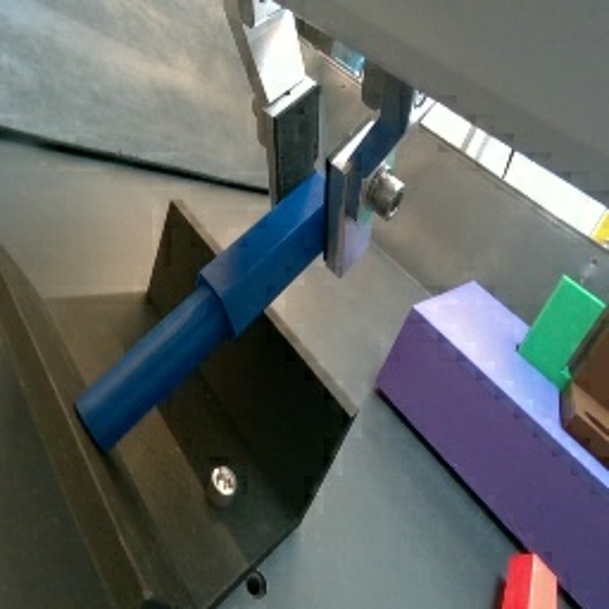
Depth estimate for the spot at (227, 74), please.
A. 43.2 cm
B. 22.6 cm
A
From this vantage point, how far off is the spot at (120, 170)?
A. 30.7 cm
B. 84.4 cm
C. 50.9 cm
A
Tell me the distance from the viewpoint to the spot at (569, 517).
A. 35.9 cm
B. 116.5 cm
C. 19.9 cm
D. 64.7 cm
C
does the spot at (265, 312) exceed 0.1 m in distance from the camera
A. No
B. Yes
B
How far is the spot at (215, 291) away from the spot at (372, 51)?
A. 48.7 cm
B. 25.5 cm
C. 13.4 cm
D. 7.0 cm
D
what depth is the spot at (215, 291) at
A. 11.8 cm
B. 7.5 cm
A
